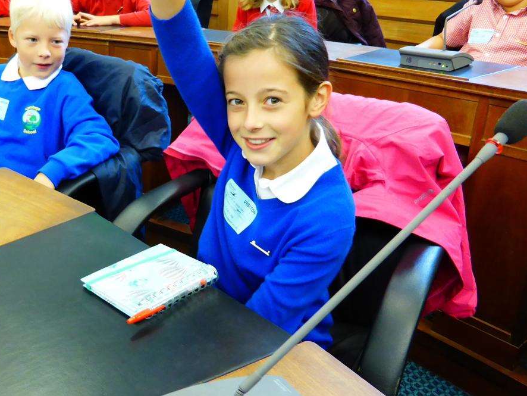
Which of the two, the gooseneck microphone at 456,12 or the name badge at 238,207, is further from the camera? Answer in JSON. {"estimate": "gooseneck microphone"}
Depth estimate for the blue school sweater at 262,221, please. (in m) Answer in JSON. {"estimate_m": 1.16}
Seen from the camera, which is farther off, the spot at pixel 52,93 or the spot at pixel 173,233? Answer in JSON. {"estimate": "spot at pixel 173,233"}
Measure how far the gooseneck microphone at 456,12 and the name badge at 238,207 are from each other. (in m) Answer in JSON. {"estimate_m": 1.76}
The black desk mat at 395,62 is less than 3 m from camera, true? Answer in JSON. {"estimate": true}
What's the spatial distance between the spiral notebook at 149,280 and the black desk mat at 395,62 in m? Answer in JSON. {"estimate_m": 1.19}
